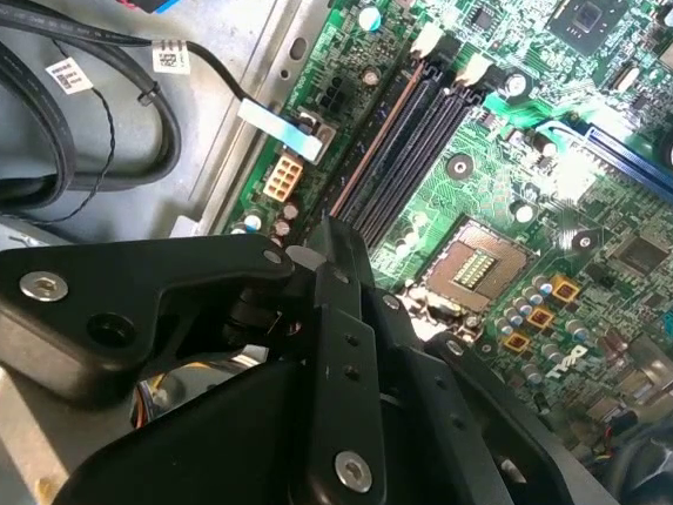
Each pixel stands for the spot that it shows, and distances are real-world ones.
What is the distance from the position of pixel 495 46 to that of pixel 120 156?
17.3cm

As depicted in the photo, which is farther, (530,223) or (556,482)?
(530,223)

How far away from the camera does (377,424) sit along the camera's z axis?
0.072 metres

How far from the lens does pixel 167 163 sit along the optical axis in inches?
8.36

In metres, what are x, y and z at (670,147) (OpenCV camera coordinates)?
(0.141, -0.045, 0.200)

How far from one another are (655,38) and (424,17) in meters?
0.091

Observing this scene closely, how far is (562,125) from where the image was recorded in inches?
7.28

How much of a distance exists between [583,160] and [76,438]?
0.215 meters

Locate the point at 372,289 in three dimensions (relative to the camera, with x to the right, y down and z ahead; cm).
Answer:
(1.0, 1.0, 12.8)

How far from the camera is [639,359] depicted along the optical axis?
0.253m

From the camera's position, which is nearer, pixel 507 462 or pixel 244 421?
pixel 244 421

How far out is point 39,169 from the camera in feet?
0.704

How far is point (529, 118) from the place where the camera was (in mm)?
198

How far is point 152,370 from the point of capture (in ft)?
0.294

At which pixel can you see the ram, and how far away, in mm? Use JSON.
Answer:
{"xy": [375, 141], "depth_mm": 167}

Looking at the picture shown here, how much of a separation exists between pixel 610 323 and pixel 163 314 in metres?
0.243

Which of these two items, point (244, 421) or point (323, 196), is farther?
point (323, 196)

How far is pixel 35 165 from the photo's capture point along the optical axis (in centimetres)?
21.4
